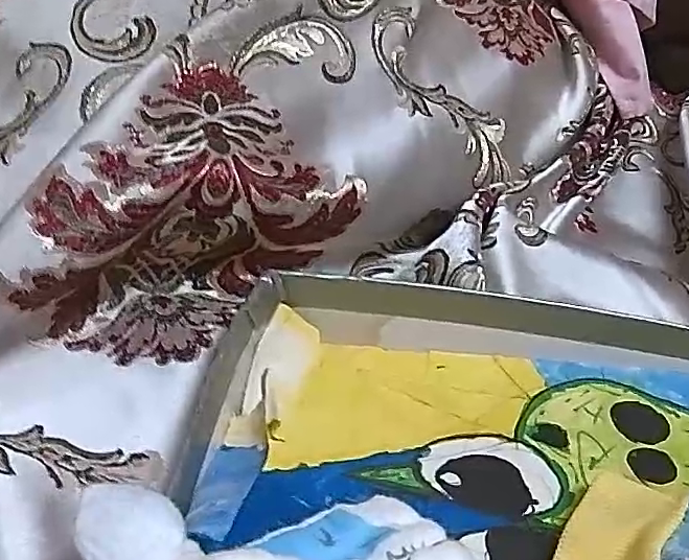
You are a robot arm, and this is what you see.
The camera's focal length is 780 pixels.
The scene depth at the point at (81,443) is 255 mm.
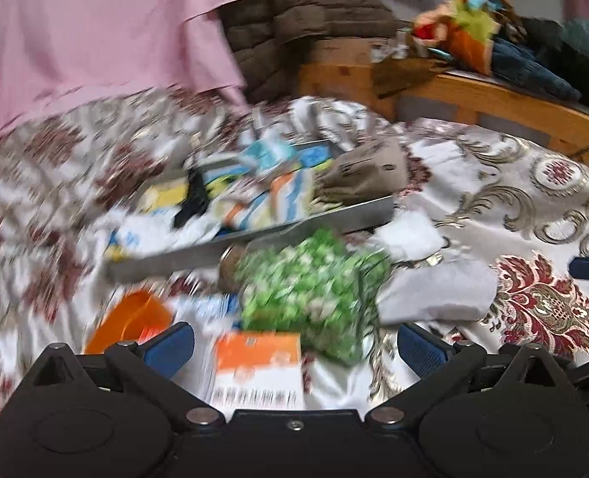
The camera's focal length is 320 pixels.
The scene depth at the point at (477,83) is 439 mm.
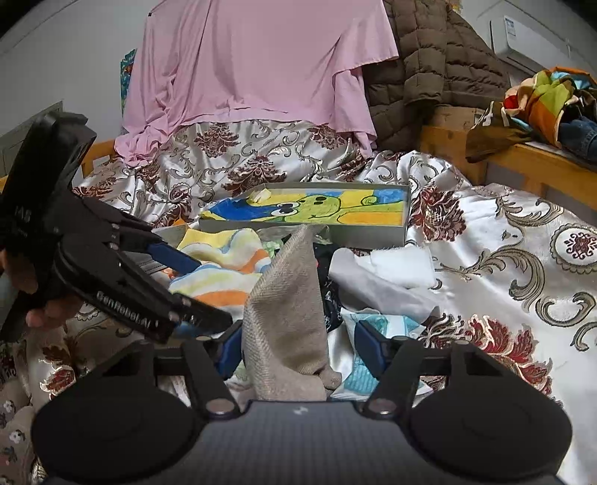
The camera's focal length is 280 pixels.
The scene depth at the point at (448,230) is 388 mm.
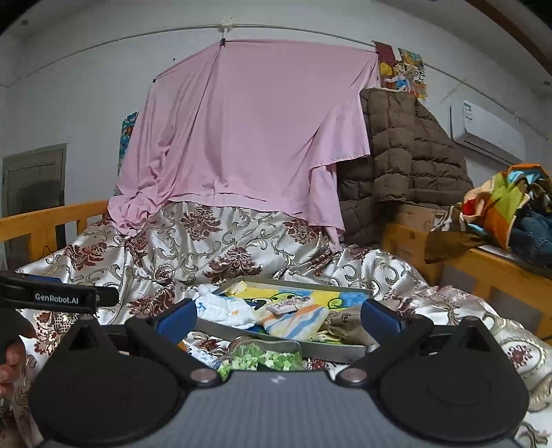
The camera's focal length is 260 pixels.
The scene depth at the point at (437,255) is 541 mm.
